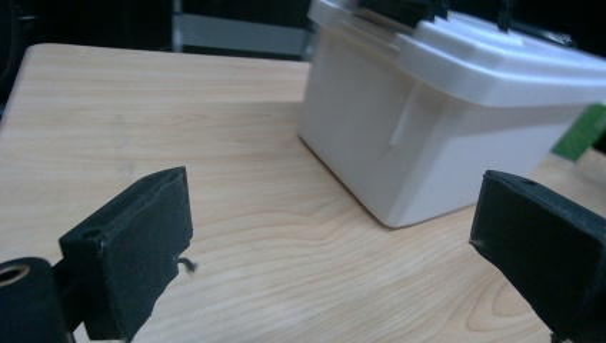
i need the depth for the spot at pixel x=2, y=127 About 24.6 cm
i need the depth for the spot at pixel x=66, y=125 About 26.7 cm
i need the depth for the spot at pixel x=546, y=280 About 7.0 cm
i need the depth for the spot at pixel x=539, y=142 About 27.6 cm
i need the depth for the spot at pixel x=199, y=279 About 17.8 cm
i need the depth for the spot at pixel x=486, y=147 About 22.7 cm
